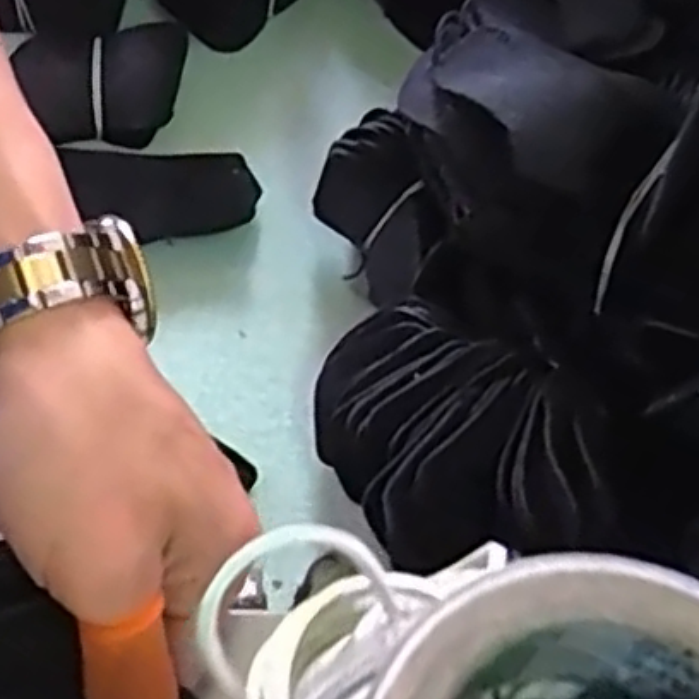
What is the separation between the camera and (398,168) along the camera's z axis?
1.476ft

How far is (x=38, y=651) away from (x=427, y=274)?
0.250 m

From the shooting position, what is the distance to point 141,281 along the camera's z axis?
0.269 metres

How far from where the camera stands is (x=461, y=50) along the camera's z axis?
363mm

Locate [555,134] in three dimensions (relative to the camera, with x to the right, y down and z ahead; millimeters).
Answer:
(69, -74, 325)

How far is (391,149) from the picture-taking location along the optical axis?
1.471 ft

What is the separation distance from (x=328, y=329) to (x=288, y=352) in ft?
0.077

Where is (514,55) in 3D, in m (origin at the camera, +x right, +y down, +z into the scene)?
(0.061, -0.110, 0.354)

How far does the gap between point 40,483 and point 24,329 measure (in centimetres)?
3.7

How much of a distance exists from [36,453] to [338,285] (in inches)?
11.50

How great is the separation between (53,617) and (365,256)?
29.7 cm

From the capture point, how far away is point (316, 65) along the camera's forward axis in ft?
1.882

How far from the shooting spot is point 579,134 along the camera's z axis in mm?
324

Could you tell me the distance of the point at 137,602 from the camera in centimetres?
23.8

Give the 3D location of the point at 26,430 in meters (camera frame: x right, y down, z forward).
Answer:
(-0.079, 0.019, 0.232)

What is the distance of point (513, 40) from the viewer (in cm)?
35.9

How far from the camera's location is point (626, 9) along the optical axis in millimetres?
466

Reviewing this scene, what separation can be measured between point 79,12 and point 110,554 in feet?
1.239
